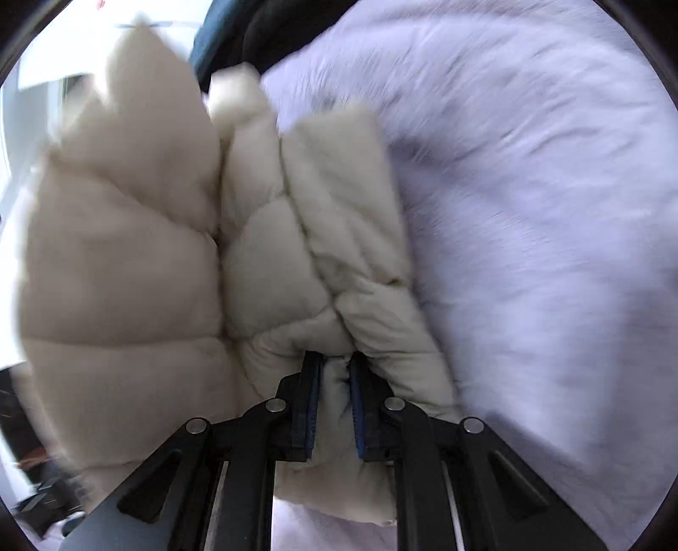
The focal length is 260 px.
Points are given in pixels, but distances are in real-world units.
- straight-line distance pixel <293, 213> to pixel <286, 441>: 3.1 inches
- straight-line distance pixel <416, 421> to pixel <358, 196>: 2.9 inches
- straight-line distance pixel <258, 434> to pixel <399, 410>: 1.7 inches
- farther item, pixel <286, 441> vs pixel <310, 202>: pixel <310, 202>
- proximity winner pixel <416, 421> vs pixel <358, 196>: pixel <416, 421>
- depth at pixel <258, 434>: 2.5 inches
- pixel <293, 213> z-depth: 3.7 inches
